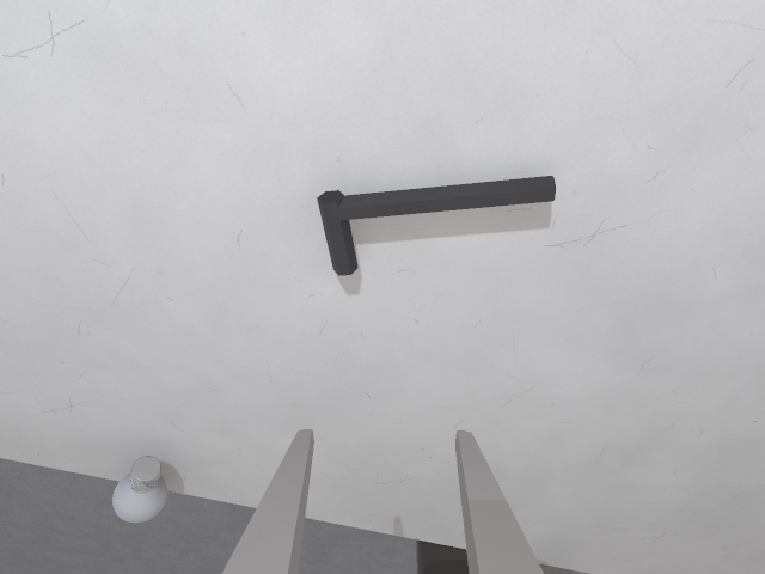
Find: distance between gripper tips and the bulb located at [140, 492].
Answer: approx 199 millimetres
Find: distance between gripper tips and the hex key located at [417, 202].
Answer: approx 75 millimetres
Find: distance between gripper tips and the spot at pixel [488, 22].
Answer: approx 108 millimetres
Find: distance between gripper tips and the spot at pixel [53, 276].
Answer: approx 152 millimetres
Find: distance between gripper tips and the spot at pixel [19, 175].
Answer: approx 147 millimetres
